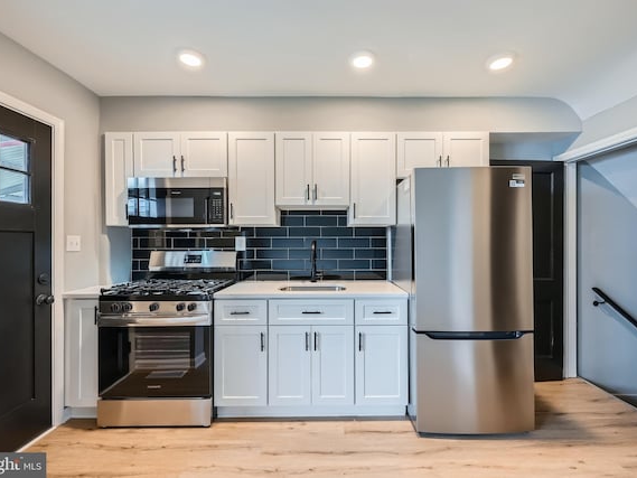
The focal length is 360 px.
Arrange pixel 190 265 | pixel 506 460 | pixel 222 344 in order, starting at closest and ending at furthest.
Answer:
1. pixel 506 460
2. pixel 222 344
3. pixel 190 265

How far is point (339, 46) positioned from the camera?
85.5 inches

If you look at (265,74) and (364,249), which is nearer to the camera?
(265,74)

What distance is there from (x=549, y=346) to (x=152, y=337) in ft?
10.6

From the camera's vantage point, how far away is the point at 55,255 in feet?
7.89

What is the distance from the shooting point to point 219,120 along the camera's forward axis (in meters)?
2.87

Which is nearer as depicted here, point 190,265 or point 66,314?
point 66,314

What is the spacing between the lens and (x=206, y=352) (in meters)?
2.41

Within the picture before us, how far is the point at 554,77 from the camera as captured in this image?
8.16 ft

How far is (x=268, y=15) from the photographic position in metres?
1.90

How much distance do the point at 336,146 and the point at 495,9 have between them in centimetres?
132

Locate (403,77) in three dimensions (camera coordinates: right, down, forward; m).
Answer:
(0.60, -1.14, 2.53)

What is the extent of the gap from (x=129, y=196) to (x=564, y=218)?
3635mm

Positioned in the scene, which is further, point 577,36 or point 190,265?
point 190,265

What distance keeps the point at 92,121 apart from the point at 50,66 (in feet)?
1.47

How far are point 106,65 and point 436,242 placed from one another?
243 centimetres

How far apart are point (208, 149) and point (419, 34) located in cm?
168

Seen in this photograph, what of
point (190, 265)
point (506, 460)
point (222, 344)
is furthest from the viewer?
point (190, 265)

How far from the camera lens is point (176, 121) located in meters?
2.87

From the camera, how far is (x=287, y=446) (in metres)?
2.18

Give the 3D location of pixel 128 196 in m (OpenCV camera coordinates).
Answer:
(-1.44, -0.32, 2.76)

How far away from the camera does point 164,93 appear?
2821 millimetres

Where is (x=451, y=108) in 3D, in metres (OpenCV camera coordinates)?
(1.06, -1.04, 2.82)
